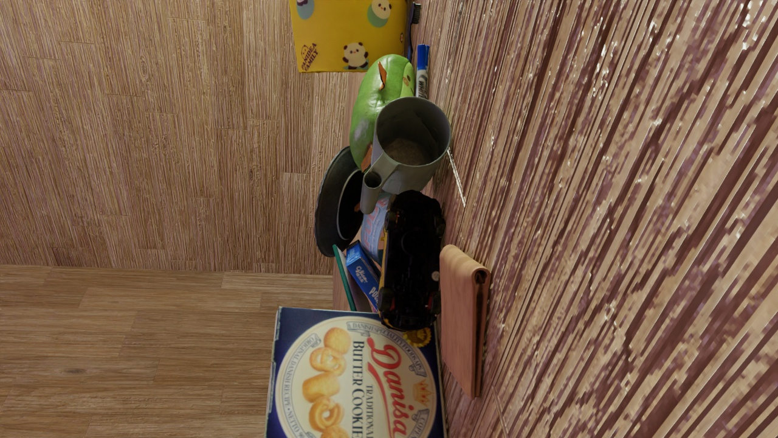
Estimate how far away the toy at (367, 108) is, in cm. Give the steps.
Endpoints: (407, 59), (350, 153)
True size: about 15.9 cm
Apparent size = sqrt((407 - 350)^2 + (153 - 59)^2) = 110 px
Focal length: about 560 px
Distance from the camera = focal length * true size / apparent size = 560 * 15.9 / 110 = 80.9 cm
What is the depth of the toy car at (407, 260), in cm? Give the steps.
Endpoints: (415, 190), (407, 331)
True size: about 15.5 cm
Apparent size = sqrt((415 - 407)^2 + (331 - 190)^2) = 141 px
Distance from the camera = focal length * true size / apparent size = 560 * 15.5 / 141 = 61.6 cm
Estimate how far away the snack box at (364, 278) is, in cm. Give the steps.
Endpoints: (357, 240), (375, 309)
True size: about 10.4 cm
Apparent size = sqrt((375 - 357)^2 + (309 - 240)^2) = 71 px
Distance from the camera = focal length * true size / apparent size = 560 * 10.4 / 71 = 82.0 cm
